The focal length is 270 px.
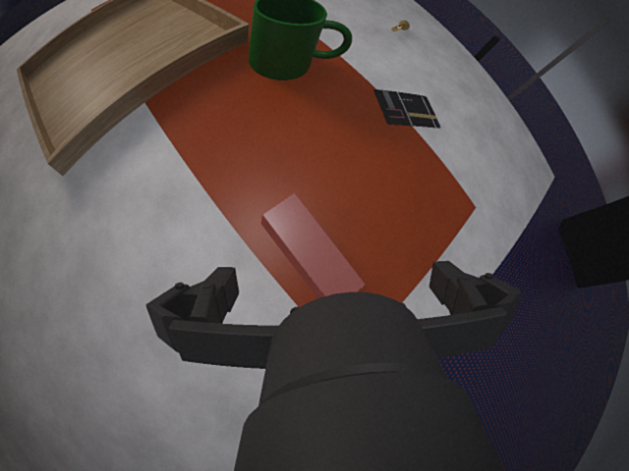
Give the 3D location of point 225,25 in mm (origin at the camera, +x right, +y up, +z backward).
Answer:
(-110, 261, -244)

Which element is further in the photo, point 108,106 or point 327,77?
point 327,77

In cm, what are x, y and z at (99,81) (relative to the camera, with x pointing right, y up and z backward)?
(-24.9, 17.8, -19.9)

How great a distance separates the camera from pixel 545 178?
35.9 centimetres

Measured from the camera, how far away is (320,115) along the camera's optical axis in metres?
0.254

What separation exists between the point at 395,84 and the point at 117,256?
1.192 ft

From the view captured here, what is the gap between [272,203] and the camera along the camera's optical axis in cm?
22.1

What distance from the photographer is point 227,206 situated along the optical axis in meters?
0.211

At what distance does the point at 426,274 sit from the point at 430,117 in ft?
0.661

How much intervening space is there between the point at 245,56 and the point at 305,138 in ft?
0.444

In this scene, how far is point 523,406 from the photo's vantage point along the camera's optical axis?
3.657ft

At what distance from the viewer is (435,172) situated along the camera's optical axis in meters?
0.275

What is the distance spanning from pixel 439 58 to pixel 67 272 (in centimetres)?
58.0

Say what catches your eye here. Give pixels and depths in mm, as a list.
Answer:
- tray [116,67]: 207 mm
- mug [290,42]: 203 mm
- bolt [402,26]: 328 mm
- card [406,109]: 287 mm
- block [310,248]: 193 mm

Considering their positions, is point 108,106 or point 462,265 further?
point 462,265

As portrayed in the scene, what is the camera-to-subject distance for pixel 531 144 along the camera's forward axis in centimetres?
36.9

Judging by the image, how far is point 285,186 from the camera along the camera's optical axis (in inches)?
8.93

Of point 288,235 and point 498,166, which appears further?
point 498,166
